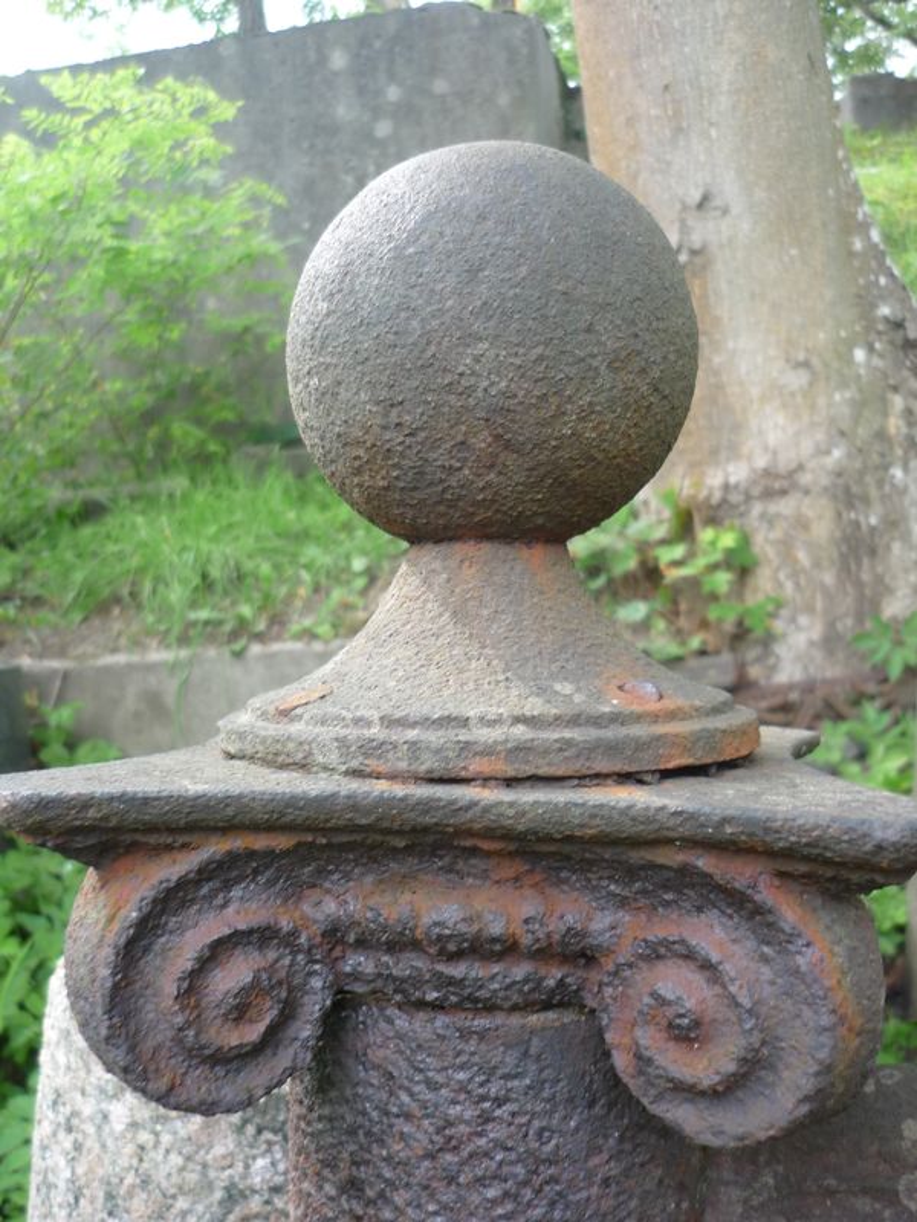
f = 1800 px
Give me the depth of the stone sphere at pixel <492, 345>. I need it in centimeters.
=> 47.9 cm
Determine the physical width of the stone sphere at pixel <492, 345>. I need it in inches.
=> 4.4 in
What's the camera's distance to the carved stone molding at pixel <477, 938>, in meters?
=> 0.470 m
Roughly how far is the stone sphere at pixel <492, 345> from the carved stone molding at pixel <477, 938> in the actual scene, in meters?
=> 0.157 m
